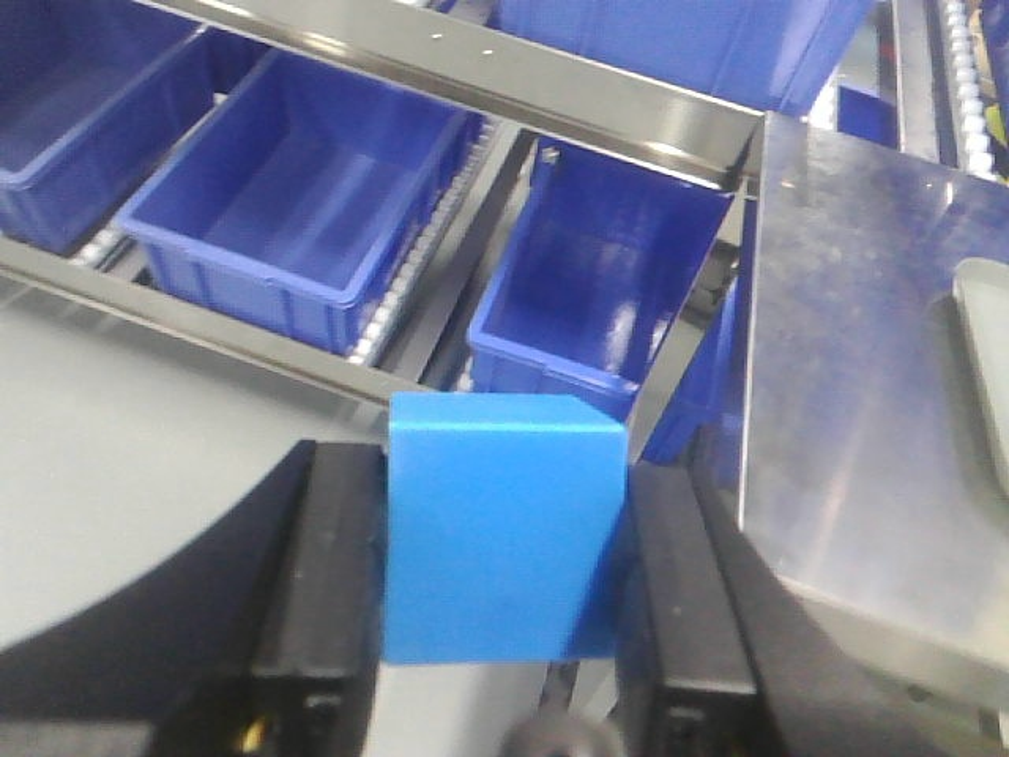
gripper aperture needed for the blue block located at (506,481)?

About 3.2 cm.

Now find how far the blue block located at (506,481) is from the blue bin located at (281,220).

122.9 cm or so.

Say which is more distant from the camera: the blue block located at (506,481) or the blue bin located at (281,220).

My answer is the blue bin.

